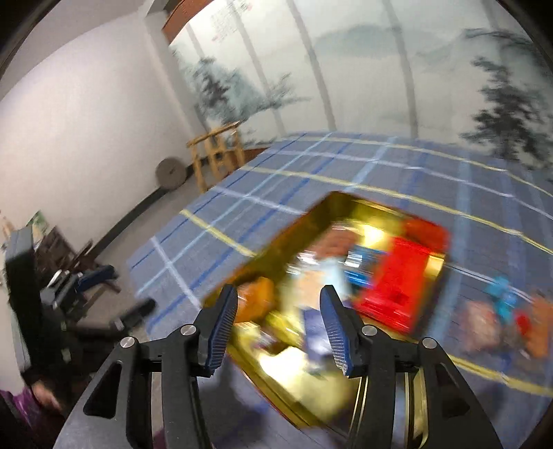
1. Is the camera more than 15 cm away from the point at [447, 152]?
Yes
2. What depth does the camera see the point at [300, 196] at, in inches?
15.5 in
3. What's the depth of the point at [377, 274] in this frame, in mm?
211 mm
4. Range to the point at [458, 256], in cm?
19.5 cm
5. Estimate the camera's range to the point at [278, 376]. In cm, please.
17.4 cm
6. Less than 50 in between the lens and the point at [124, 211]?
No
